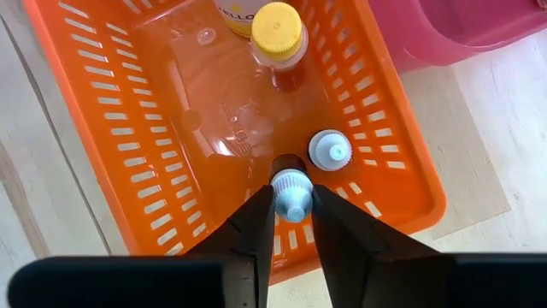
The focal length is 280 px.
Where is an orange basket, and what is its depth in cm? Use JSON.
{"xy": [186, 122], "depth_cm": 15.6}
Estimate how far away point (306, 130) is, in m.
0.152
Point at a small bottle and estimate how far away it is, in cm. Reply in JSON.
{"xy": [278, 30], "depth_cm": 8.6}
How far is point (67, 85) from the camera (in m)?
0.102
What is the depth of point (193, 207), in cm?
14.6
